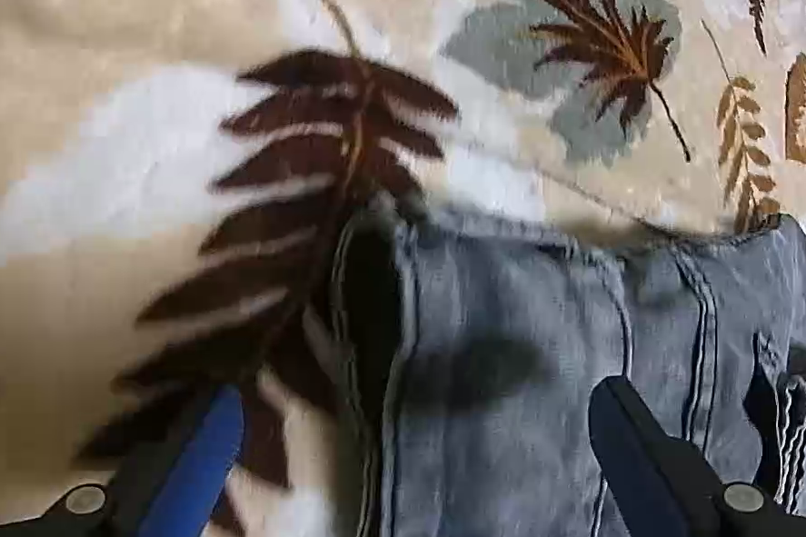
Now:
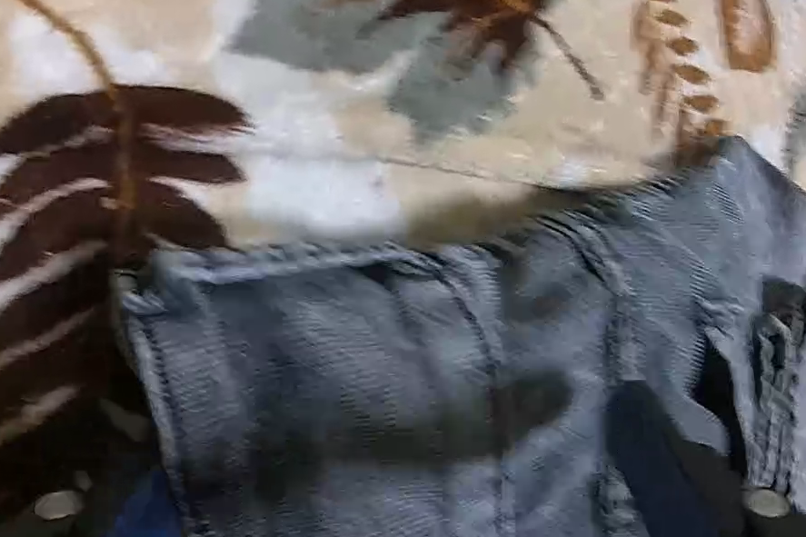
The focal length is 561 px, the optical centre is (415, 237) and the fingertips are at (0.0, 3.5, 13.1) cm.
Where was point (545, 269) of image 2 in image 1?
[659, 278]
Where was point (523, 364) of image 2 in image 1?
[645, 347]
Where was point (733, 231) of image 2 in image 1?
[779, 292]
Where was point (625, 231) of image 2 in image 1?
[712, 264]
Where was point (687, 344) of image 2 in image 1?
[747, 364]
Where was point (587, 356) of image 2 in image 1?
[682, 348]
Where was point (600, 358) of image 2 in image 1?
[691, 358]
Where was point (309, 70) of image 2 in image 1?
[497, 86]
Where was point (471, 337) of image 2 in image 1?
[614, 315]
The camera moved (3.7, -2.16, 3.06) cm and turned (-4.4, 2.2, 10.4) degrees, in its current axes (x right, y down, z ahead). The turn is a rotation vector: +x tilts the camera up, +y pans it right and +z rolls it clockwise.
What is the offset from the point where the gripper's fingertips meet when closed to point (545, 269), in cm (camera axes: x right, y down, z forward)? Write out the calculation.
Same point in image 1: (659, 278)
Lens distortion: too large to triangulate
Estimated depth ≈ 13.4 cm
Right of the camera = (x - centre x) * depth / focal length = (545 - 415) * 13.4 / 561 = 3.1 cm
Down from the camera = (y - centre y) * depth / focal length = (269 - 237) * 13.4 / 561 = 0.8 cm
From the fingertips = (right, down, depth) - fingertips = (3.1, 0.8, 13.4) - (0.0, 3.5, 13.1) = (3.1, -2.7, 0.3) cm
Would closing now pinch that exact spot? no
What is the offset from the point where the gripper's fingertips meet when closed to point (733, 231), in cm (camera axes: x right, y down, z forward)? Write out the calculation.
Same point in image 1: (779, 292)
Lens distortion: noticeable, but triangulation still works here
With the camera's turn undone = (779, 292) rotated by (4.4, -2.2, -10.4) degrees = (749, 185)
Disparity in y = 185 - 231 = -46 px
Pixels from centre = 185 - 237 = -52 px
Depth = (focal length * move down - pixels from centre * move ahead) / disparity = (561 * (-2.16) - (-52) * 3.06) / (-46) = (-1211.76 - (-159.12)) / (-46) = -1052.64 / (-46) = 22.9 cm
Right of the camera ≈ 14.7 cm
Down from the camera ≈ -0.3 cm
From the fingertips = (right, down, depth) - fingertips = (14.7, -0.3, 22.9) - (0.0, 3.5, 13.1) = (14.7, -3.8, 9.8) cm
Would closing now pinch that exact spot? no
